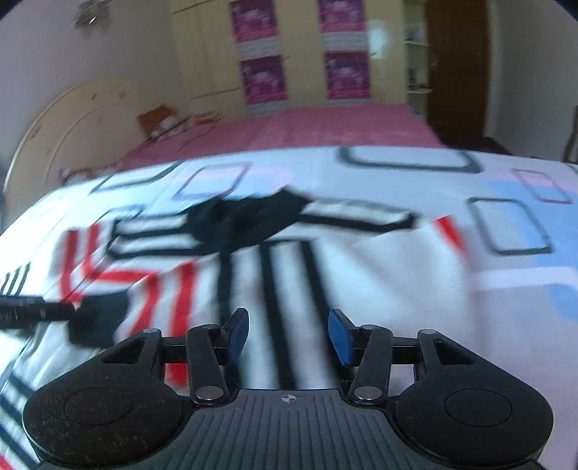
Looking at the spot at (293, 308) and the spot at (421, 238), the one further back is the spot at (421, 238).
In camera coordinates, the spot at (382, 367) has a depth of 0.07 m.
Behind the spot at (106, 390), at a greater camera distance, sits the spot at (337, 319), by 0.06 m.
